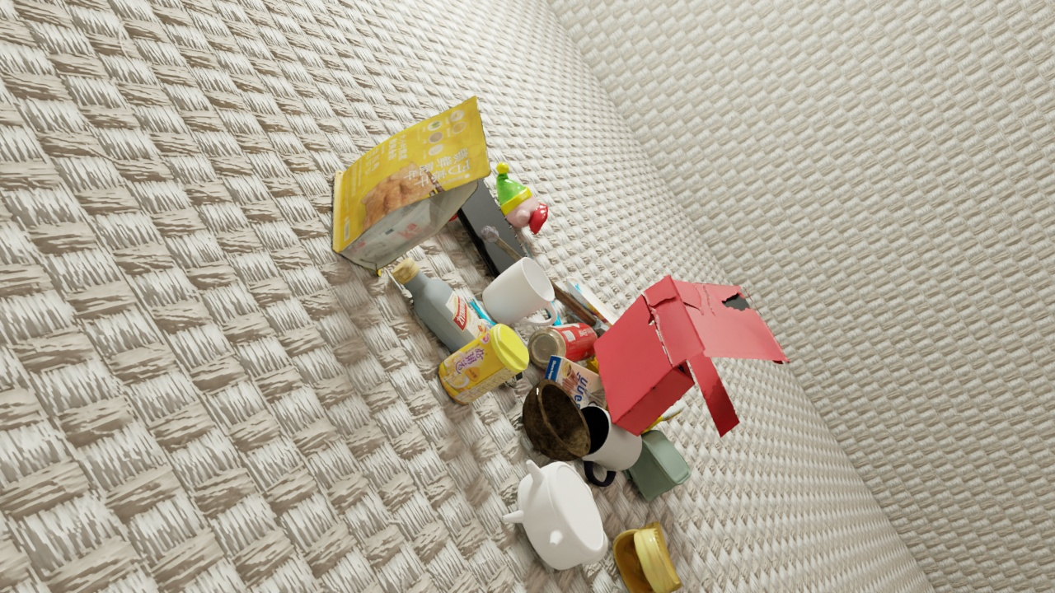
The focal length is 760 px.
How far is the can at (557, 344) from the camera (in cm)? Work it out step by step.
Edges: (528, 352), (597, 336)
Real span ~ 11.8 cm
Apparent span = sqrt((597 - 528)**2 + (352 - 336)**2) = 71 px
Depth = focal length * real span / apparent span = 760 * 11.8 / 71 = 126.3 cm
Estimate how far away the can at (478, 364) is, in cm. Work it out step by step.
Edges: (444, 390), (521, 338)
Real span ~ 11.8 cm
Apparent span = sqrt((521 - 444)**2 + (390 - 338)**2) = 93 px
Depth = focal length * real span / apparent span = 760 * 11.8 / 93 = 96.4 cm
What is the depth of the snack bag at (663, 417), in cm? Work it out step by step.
Edges: (585, 362), (684, 410)
Real span ~ 19.9 cm
Apparent span = sqrt((684 - 585)**2 + (410 - 362)**2) = 110 px
Depth = focal length * real span / apparent span = 760 * 19.9 / 110 = 137.5 cm
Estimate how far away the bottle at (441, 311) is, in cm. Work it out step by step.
Edges: (396, 264), (472, 340)
Real span ~ 14.4 cm
Apparent span = sqrt((472 - 396)**2 + (340 - 264)**2) = 107 px
Depth = focal length * real span / apparent span = 760 * 14.4 / 107 = 102.3 cm
